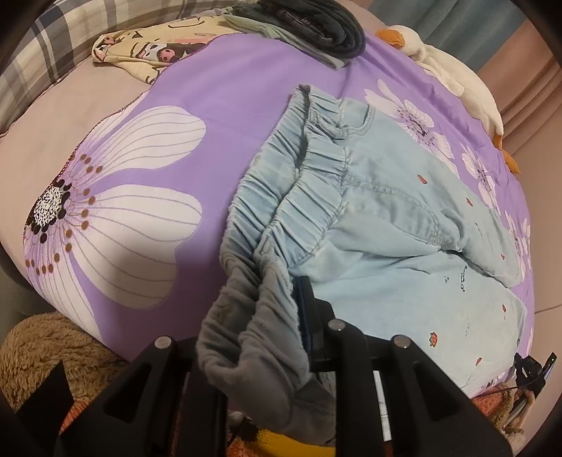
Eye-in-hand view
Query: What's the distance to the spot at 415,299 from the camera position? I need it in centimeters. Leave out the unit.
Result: 13.9
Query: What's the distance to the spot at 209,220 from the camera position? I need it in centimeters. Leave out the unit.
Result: 11.7
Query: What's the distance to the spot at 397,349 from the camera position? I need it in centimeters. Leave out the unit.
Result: 6.2
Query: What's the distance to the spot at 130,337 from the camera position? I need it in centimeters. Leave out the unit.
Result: 8.2
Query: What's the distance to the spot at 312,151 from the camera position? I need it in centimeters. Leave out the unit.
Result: 13.8
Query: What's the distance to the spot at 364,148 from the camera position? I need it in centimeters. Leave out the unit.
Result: 16.5
